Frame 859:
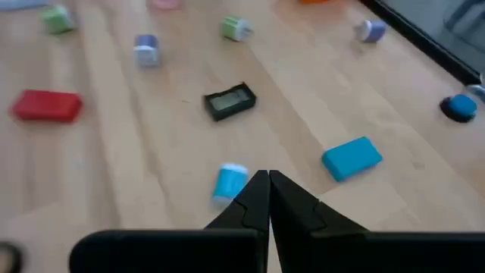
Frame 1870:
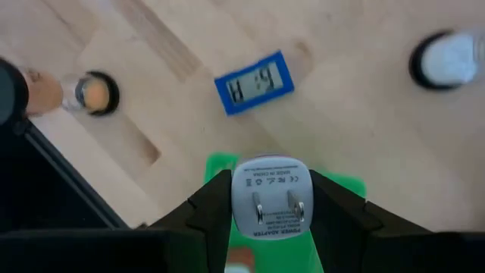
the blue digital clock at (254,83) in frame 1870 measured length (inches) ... 2.5
